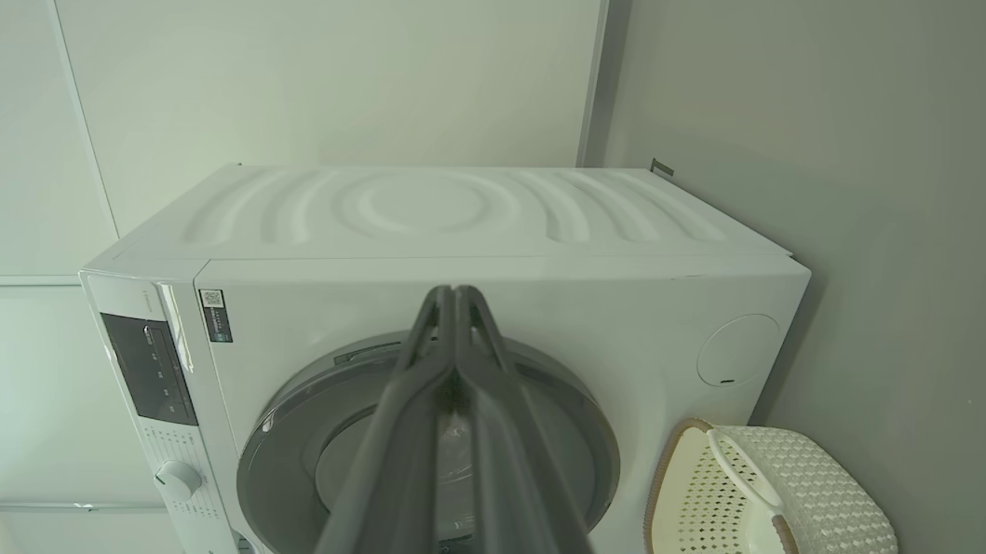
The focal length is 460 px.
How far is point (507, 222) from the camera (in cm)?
62.5
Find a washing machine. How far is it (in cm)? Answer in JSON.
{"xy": [263, 288], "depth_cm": 45.3}
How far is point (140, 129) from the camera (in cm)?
102.6
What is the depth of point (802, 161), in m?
0.566
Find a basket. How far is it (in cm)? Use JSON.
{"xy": [779, 490], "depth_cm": 45.0}
